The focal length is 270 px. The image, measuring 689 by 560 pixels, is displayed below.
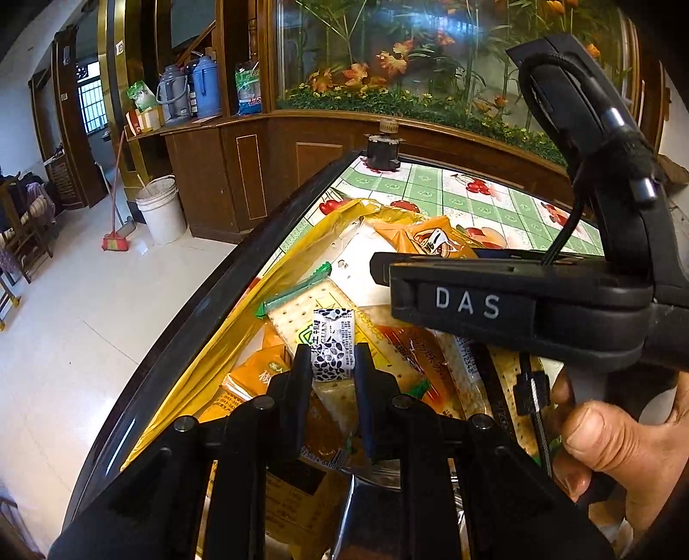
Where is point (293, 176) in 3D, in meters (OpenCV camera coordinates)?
(-0.189, -0.532, 1.254)

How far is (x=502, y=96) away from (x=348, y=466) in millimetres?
1314

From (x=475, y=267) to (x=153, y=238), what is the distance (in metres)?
1.92

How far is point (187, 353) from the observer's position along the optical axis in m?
0.18

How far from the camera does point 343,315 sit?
4.88 inches

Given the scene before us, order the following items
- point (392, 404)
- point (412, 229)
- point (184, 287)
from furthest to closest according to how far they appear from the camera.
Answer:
point (184, 287) → point (412, 229) → point (392, 404)

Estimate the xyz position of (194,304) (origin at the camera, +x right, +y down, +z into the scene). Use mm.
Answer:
(-122, 20, 215)

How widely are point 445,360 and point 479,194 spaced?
375 mm

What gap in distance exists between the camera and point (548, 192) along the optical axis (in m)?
0.87

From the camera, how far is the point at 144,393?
14.9 cm

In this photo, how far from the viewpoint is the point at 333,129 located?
1029 millimetres

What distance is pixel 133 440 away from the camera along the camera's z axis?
0.12 meters

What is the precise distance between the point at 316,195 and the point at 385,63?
92.5 centimetres

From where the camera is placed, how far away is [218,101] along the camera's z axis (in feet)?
3.42

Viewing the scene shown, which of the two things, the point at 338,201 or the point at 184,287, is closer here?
the point at 338,201

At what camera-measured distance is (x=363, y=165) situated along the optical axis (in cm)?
44.7

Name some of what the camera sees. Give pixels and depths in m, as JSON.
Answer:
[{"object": "small black-and-white candy", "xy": [332, 344], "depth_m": 0.117}, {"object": "gold box", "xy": [198, 366], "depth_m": 0.127}]

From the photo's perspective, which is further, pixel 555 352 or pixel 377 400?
pixel 377 400
